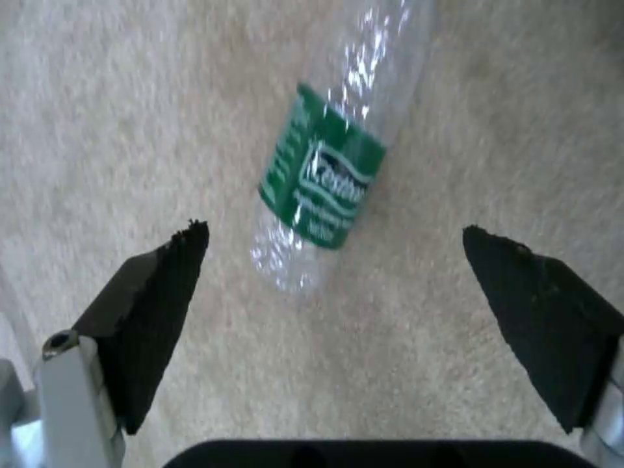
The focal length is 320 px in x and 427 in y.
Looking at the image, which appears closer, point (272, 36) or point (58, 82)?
point (272, 36)

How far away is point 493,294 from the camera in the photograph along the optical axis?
0.104 meters

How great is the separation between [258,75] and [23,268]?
1.295ft

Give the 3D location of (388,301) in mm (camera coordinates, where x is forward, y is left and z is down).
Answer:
(235, -56, 36)

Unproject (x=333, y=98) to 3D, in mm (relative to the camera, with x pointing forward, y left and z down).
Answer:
(165, -11, -54)

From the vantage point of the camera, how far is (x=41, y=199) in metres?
0.377

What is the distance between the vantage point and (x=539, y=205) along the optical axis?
0.191 metres

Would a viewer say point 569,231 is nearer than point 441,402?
Yes

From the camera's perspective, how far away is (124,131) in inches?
12.19

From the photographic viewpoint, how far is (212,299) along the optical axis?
11.75 inches

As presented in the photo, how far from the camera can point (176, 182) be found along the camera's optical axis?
0.294 m

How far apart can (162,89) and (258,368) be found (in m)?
0.209

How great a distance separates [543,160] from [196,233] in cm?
19.6

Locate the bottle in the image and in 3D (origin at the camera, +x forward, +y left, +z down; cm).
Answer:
(325, 175), at (17.5, -0.7, -2.5)

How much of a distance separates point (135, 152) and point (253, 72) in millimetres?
145

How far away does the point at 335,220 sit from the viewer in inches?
7.35

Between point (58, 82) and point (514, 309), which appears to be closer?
point (514, 309)

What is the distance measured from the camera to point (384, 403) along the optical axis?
9.78 inches
